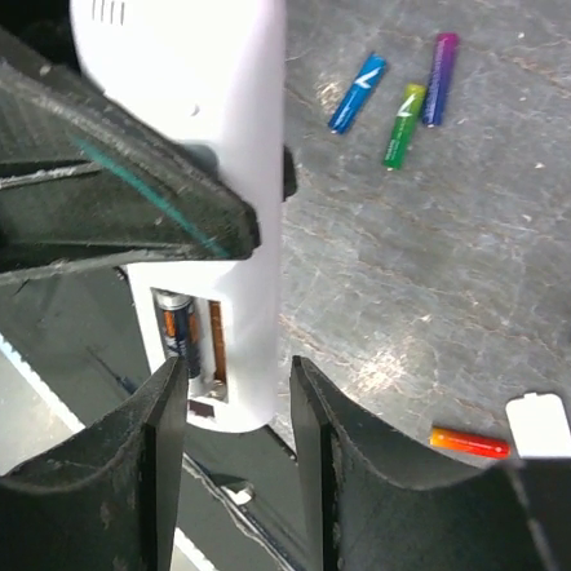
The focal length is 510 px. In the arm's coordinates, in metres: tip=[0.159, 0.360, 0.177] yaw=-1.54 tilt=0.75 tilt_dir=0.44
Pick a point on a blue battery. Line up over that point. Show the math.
Blue battery: at (371, 72)
Going straight down, the gripper lands at: (241, 363)
Gap right in the image ≈ 0.019 m
Gap up in the image ≈ 0.112 m
Image right, in the arm's axes = (cos(yaw), sin(yaw)) = (cos(-1.54), sin(-1.54)) = (0.031, -1.000)
Image up, in the arm's axes = (-sin(yaw), cos(yaw)) = (1.000, 0.031)
Move = gap right * image right + gap up * image up = 0.019 * (0.031, -1.000) + 0.112 * (1.000, 0.031) = (0.113, -0.016) m
Target = tip + move = (0.159, 0.360) + (0.113, -0.016) = (0.272, 0.344) m
Length of the move = sqrt(0.113^2 + (-0.016)^2) = 0.114 m
Lined up to begin with (within 0.02 m)? 0.114 >= 0.02, so no
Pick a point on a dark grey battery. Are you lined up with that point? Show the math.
Dark grey battery: at (178, 327)
Going straight down, the gripper lands at: (241, 363)
Gap right in the image ≈ -0.016 m
Gap up in the image ≈ 0.012 m
Image right, in the arm's axes = (cos(yaw), sin(yaw)) = (cos(-1.54), sin(-1.54)) = (0.031, -1.000)
Image up, in the arm's axes = (-sin(yaw), cos(yaw)) = (1.000, 0.031)
Move = gap right * image right + gap up * image up = -0.016 * (0.031, -1.000) + 0.012 * (1.000, 0.031) = (0.012, 0.016) m
Target = tip + move = (0.159, 0.360) + (0.012, 0.016) = (0.171, 0.376) m
Length of the move = sqrt(0.012^2 + 0.016^2) = 0.02000 m
Lined up (within 0.02 m)? 0.02000 >= 0.02, so no
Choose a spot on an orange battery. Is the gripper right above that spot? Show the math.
Orange battery: at (446, 439)
Going straight down, the gripper lands at: (241, 363)
Gap right in the image ≈ 0.070 m
Gap up in the image ≈ -0.088 m
Image right, in the arm's axes = (cos(yaw), sin(yaw)) = (cos(-1.54), sin(-1.54)) = (0.031, -1.000)
Image up, in the arm's axes = (-sin(yaw), cos(yaw)) = (1.000, 0.031)
Move = gap right * image right + gap up * image up = 0.070 * (0.031, -1.000) + (-0.088) * (1.000, 0.031) = (-0.086, -0.073) m
Target = tip + move = (0.159, 0.360) + (-0.086, -0.073) = (0.073, 0.287) m
Length of the move = sqrt((-0.086)^2 + (-0.073)^2) = 0.113 m
Lined up (within 0.02 m)? 0.113 >= 0.02, so no
